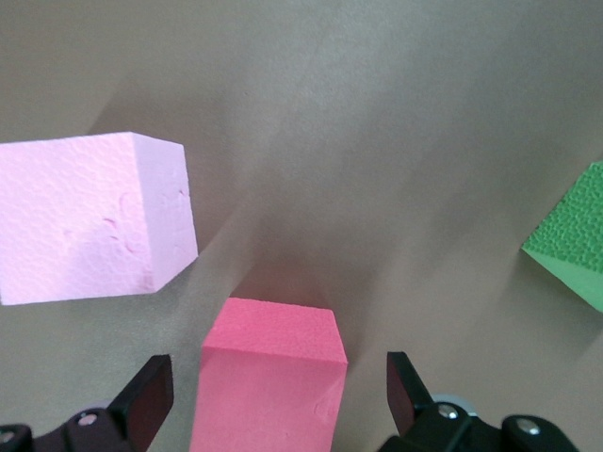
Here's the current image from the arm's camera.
Query: Does the surface at (98, 271) lie farther from the camera than the surface at (513, 232)? Answer yes or no.
Result: no
Query: How far is the surface at (396, 414) from where the picture was taken (mm)? Answer in a sentence.
Result: The surface at (396, 414) lies at roughly 134 mm from the camera.
Query: What depth does the camera see the surface at (537, 149) at (mm)? Answer in a sentence.
Result: The picture puts the surface at (537, 149) at a depth of 195 mm.
Query: 80 mm — is the surface at (409, 40) closer than that to the camera? Answer yes or no.
Result: no
Query: What's the as-the-crow-flies distance from the surface at (366, 261) to the surface at (396, 414) (mm)? Answer in a sentence.
Result: Measured in 3D, the distance from the surface at (366, 261) to the surface at (396, 414) is 84 mm.
Query: camera to the surface at (366, 261) distance pls
In mm, please. Answer in a sentence.
Result: By my estimate, the surface at (366, 261) is 201 mm from the camera.
Query: Estimate the distance from the camera to the surface at (580, 174). In mm, please. Answer in a sentence.
Result: Along the camera's viewing axis, the surface at (580, 174) is 197 mm out.
